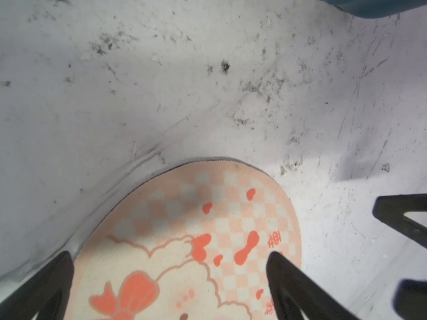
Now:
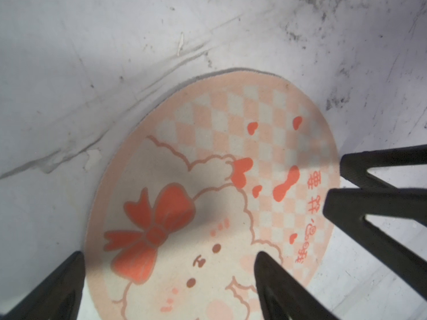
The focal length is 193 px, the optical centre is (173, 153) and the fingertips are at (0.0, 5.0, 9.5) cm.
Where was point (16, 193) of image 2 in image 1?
out of view
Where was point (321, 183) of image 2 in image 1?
[282, 241]
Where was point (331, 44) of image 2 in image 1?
[278, 120]
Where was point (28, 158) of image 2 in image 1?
out of view
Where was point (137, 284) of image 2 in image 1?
out of view
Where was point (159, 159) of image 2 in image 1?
[120, 254]
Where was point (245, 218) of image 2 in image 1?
[209, 286]
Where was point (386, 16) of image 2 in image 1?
[329, 86]
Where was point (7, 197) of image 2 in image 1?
out of view
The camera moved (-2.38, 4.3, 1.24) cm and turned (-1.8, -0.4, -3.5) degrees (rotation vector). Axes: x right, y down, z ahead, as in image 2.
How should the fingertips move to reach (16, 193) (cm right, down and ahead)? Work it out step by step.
Match in image 1: out of view, so can't triangulate
Depth ≈ 8.2 cm
Right of the camera = (x − centre x) × depth / focal length = (16 − 173) × 8.2 / 193 = -6.7 cm
Down from the camera = (y − centre y) × depth / focal length = (193 − 153) × 8.2 / 193 = 1.7 cm
Offset = (right, down, depth) − fingertips = (-6.7, 1.7, 8.2) − (0.0, 5.0, 9.5) = (-6.7, -3.3, -1.3) cm
If I closed now, would that point be between the fingertips? no
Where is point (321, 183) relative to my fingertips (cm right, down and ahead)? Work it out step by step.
Match in image 1: (282, 241)
Lens distortion: small, but non-square pixels can throw off triangulation
Depth ≈ 14.1 cm
Right of the camera = (x − centre x) × depth / focal length = (321 − 173) × 14.1 / 193 = 10.8 cm
Down from the camera = (y − centre y) × depth / focal length = (183 − 153) × 14.1 / 193 = 2.2 cm
Offset = (right, down, depth) − fingertips = (10.8, 2.2, 14.1) − (0.0, 5.0, 9.5) = (10.8, -2.8, 4.6) cm
If I closed now, would that point be between the fingertips? no
